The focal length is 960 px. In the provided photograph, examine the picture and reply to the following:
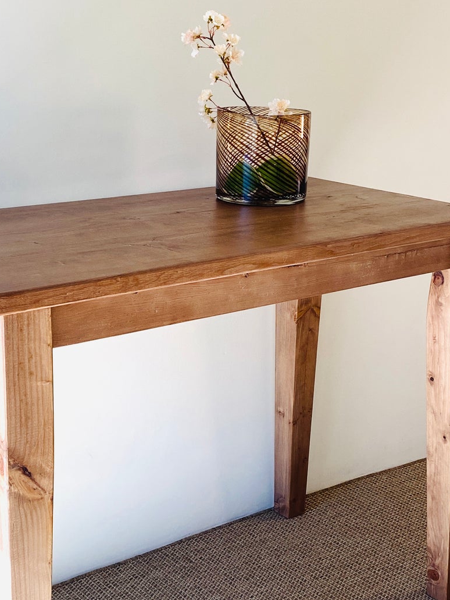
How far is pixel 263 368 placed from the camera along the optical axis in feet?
7.39

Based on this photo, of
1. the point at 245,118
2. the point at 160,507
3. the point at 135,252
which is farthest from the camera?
the point at 160,507

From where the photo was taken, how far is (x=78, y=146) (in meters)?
1.83

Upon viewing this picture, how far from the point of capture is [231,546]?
216 cm

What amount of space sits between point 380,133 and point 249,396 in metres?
0.72

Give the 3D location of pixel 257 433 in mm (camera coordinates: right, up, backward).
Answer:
(76, -317, -2279)

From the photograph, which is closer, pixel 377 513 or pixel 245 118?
pixel 245 118

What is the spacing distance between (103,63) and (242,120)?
303mm

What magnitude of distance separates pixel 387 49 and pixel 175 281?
121cm

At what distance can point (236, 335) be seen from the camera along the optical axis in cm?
218

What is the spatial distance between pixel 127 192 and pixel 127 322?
0.65m

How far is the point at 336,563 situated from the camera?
6.92ft

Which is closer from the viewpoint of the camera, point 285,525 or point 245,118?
point 245,118

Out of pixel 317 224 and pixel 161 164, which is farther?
pixel 161 164

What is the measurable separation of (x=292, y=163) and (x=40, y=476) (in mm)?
798

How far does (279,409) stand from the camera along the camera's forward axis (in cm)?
225

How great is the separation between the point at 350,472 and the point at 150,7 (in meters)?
1.30

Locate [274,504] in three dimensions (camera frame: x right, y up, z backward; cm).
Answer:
(12, -50, -235)

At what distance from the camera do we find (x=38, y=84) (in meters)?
1.75

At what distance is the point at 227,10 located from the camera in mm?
1983

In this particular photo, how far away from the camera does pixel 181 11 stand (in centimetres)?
191

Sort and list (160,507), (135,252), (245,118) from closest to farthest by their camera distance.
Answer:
(135,252), (245,118), (160,507)

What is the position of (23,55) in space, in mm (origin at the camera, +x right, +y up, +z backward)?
(-363, 441, -1715)
